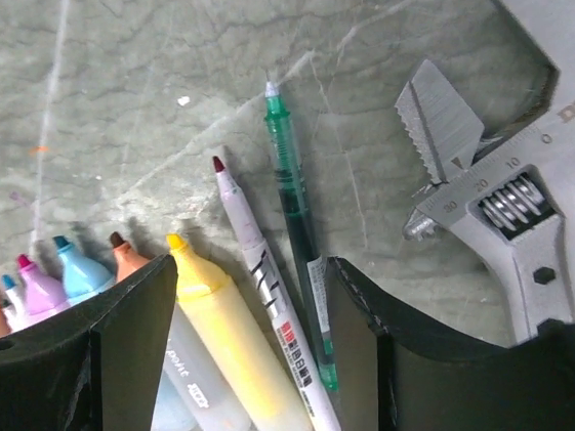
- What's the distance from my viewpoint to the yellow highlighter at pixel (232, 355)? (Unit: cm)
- approx. 17.5 centimetres
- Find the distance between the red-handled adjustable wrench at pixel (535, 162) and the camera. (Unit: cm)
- approx. 12.4 centimetres
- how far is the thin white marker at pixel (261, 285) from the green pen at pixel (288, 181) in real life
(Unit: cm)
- approx. 4.2 centimetres
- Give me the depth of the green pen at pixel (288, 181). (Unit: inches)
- approx. 5.8 inches
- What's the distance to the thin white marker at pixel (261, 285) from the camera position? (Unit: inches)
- approx. 6.5 inches
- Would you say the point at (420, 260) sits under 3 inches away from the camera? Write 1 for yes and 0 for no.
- 0
